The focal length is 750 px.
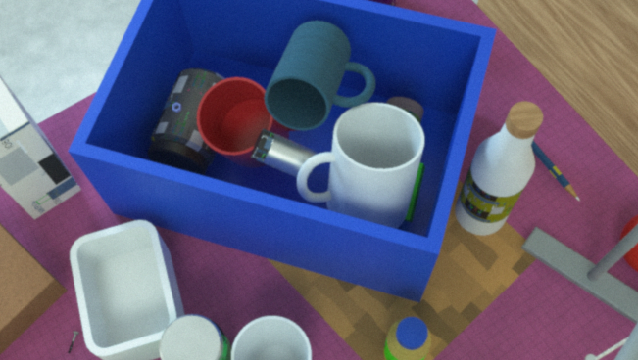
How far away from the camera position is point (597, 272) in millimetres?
821

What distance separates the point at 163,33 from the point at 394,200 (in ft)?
1.128

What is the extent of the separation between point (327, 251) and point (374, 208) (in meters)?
0.072

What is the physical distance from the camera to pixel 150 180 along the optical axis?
752mm

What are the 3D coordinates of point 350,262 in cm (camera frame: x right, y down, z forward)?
(3.3, 8.8, 79.6)

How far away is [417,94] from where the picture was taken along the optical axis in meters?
0.930

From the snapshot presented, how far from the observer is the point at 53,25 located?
2.005 m

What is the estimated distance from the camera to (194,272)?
871 millimetres

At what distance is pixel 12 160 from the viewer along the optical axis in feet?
2.589

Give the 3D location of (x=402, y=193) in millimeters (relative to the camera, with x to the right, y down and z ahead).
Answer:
(83, 13, 751)

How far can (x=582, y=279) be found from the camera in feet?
2.780

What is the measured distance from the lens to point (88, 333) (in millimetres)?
772

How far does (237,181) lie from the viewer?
2.999 feet

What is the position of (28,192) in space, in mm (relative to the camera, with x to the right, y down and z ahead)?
(-334, 14, 851)
